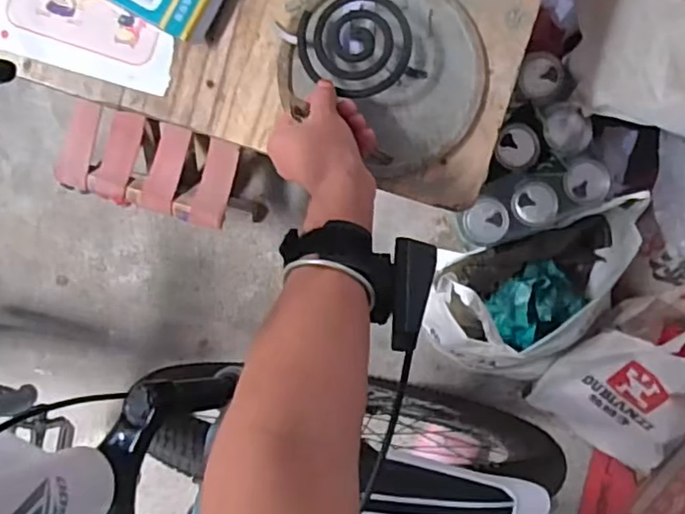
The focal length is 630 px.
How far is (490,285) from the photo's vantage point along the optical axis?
0.780 m

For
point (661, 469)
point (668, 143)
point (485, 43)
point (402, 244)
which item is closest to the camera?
point (402, 244)

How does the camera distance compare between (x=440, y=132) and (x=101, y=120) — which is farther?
(x=101, y=120)

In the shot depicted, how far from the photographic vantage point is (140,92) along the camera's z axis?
1.859 feet

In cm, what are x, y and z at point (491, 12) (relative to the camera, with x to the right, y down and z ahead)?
(13.1, -21.4, 53.3)

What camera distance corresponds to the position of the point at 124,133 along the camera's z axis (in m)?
0.933

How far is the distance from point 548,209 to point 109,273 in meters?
0.752

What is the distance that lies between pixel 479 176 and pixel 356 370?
271mm

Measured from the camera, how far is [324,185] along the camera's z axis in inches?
16.72

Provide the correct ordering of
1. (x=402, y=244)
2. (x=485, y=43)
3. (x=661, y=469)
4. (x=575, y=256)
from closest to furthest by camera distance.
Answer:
1. (x=402, y=244)
2. (x=485, y=43)
3. (x=575, y=256)
4. (x=661, y=469)

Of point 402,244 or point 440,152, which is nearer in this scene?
point 402,244

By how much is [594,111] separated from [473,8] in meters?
0.208

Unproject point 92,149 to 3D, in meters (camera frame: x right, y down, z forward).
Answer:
(-0.349, -0.154, 0.923)

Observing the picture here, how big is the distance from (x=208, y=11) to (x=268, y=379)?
37.2 centimetres

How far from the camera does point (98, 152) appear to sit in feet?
3.027

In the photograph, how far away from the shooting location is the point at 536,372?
971mm

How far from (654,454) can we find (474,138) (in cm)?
70.5

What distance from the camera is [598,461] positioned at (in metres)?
1.047

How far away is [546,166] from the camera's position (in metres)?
0.720

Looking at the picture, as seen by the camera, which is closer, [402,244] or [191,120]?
[402,244]

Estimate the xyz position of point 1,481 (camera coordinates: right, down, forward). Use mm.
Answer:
(-221, 147, 439)

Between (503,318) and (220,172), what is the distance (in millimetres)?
451

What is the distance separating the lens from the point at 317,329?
317mm
